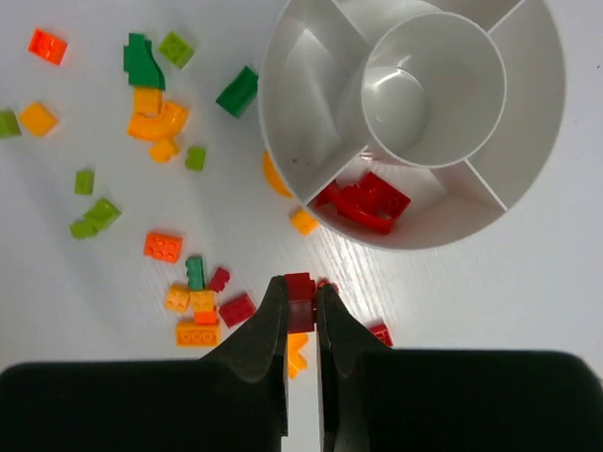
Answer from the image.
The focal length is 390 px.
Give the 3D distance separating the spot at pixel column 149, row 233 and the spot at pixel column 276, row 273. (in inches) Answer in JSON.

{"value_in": 3.8}

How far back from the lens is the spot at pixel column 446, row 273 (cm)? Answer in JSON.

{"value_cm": 29.8}

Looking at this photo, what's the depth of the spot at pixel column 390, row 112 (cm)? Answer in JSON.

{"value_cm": 26.1}

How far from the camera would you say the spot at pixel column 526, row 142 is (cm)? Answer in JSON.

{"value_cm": 20.7}

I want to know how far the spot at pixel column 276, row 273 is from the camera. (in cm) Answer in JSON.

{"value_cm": 29.5}

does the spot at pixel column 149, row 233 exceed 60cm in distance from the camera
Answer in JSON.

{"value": false}

